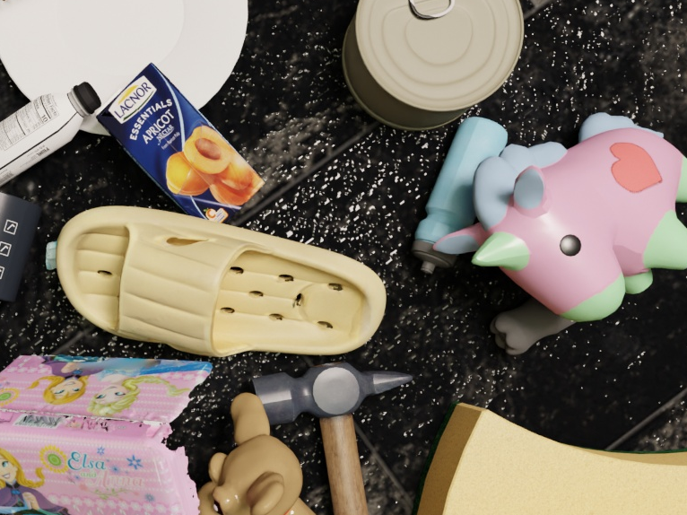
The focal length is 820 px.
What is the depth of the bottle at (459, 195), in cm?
66.7
